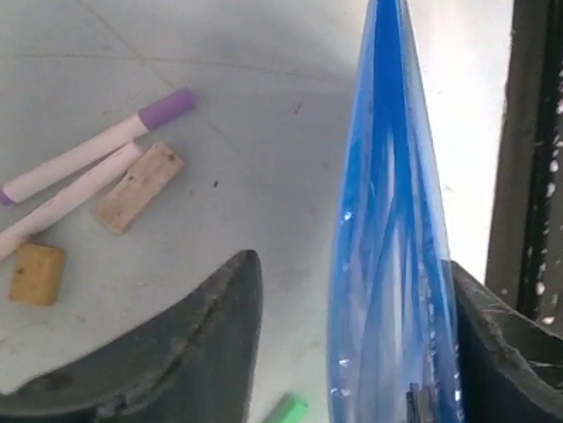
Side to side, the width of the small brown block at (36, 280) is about 0.025 meters.
